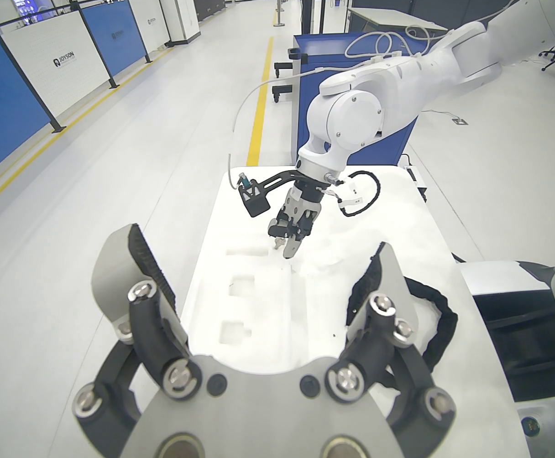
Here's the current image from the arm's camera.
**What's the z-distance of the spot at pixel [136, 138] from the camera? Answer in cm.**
Approximately 215.0 centimetres

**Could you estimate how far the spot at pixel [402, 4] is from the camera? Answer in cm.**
Approximately 289.2 centimetres

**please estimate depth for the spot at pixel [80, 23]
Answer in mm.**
Approximately 2531 millimetres

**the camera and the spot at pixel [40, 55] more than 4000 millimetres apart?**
No

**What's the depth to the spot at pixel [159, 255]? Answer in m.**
Approximately 1.239 metres

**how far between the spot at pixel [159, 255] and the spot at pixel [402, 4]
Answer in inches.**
Approximately 175.3 inches

